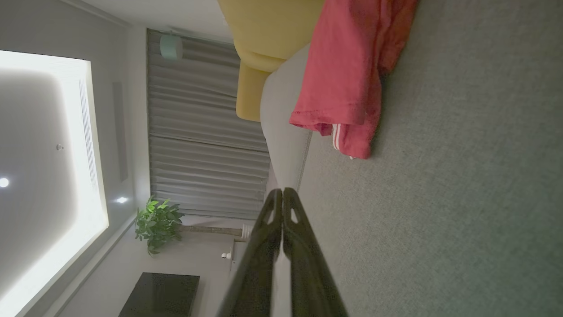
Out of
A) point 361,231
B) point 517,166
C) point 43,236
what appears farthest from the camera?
point 43,236

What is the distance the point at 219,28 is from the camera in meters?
2.49

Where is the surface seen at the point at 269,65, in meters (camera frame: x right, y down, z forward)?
(-0.092, -0.720, 1.777)

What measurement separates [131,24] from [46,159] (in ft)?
6.93

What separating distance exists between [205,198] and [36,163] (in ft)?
7.76

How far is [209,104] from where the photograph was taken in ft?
11.89

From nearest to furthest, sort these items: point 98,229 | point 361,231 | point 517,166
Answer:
point 517,166
point 361,231
point 98,229

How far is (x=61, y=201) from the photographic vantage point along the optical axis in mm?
2465

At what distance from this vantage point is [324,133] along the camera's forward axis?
27.5 centimetres

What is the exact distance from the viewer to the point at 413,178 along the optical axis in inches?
6.17

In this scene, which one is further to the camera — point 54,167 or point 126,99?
point 126,99

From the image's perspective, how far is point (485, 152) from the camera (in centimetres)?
11.6

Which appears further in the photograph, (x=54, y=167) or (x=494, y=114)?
(x=54, y=167)

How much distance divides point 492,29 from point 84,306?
356.3 centimetres

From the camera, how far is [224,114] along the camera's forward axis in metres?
3.70

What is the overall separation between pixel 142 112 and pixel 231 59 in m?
1.63

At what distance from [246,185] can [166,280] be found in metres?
1.99

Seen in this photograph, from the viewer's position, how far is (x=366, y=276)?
18.5 cm

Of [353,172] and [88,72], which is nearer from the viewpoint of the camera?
[353,172]

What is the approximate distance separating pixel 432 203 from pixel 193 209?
448.9 centimetres

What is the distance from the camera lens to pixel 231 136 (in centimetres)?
381.6

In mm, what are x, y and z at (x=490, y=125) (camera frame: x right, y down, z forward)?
(111, -18, 116)

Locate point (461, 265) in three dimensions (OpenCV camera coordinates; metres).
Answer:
(0.101, 0.060, 0.117)
